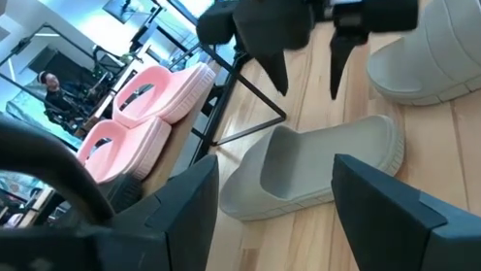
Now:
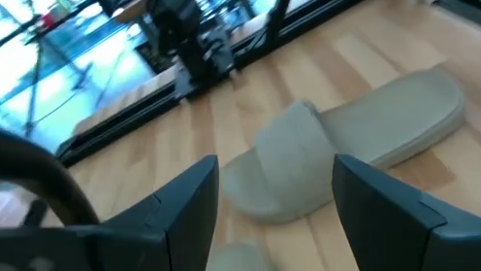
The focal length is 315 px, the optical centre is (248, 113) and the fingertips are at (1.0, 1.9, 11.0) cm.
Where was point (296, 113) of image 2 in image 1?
out of view
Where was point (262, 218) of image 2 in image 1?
[403, 100]
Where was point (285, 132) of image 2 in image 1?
[441, 13]
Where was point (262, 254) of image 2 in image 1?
[395, 128]
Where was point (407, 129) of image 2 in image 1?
out of view
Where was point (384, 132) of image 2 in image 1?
out of view
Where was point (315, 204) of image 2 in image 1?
[461, 90]
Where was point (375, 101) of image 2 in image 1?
out of view
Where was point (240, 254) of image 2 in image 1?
[374, 128]
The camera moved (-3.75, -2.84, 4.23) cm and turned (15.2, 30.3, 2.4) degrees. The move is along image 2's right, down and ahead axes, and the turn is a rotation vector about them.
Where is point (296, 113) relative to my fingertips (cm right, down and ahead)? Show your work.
Same point in image 1: out of view, so can't triangulate
Depth ≈ 32.5 cm
Right of the camera = (x - centre x) × depth / focal length = (296 - 248) × 32.5 / 315 = 5.0 cm
Down from the camera = (y - centre y) × depth / focal length = (113 - 113) × 32.5 / 315 = 0.0 cm
From the fingertips = (right, down, depth) - fingertips = (5.0, 0.0, 32.5) - (1.0, 1.9, 11.0) = (4.0, -1.9, 21.5) cm
If I closed now, would that point be between the fingertips? no
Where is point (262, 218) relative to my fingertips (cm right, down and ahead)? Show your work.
Same point in image 1: (403, 100)
Lens distortion: small
Corrected for the turn = (403, 100) rotated by (-15.2, -30.3, -2.4) degrees = (227, 181)
Shift in y = 181 - 218 = -37 px
Pixels from centre = 181 - 113 = 68 px
Depth = (focal length × move down - pixels from centre × move ahead) / shift = (315 × (-2.84) - 68 × 4.23) / (-37) = (-894.6 - 287.64) / (-37) = -1182.24 / (-37) = 32.0 cm
Right of the camera = (x - centre x) × depth / focal length = (262 - 248) × 32.0 / 315 = 1.4 cm
Down from the camera = (y - centre y) × depth / focal length = (218 - 113) × 32.0 / 315 = 10.7 cm
From the fingertips = (right, down, depth) - fingertips = (1.4, 10.7, 32.0) - (1.0, 1.9, 11.0) = (0.4, 8.8, 21.0) cm
If I closed now, would that point be between the fingertips? no
